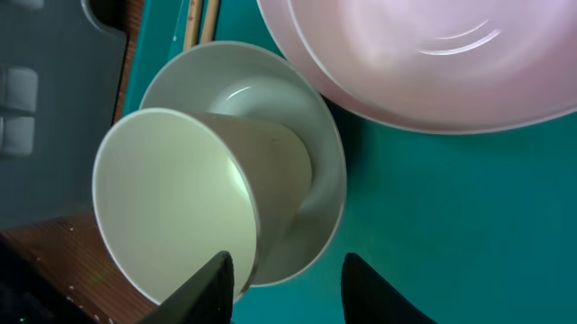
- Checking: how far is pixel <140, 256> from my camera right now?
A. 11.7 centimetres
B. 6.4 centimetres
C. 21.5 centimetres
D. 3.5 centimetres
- A.
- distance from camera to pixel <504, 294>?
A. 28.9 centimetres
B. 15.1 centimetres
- B.
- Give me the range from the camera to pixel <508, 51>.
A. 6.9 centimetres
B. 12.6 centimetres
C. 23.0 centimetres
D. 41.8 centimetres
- B.
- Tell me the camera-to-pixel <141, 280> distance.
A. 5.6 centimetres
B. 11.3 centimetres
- B.
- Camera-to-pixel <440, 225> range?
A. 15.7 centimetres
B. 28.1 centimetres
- A.
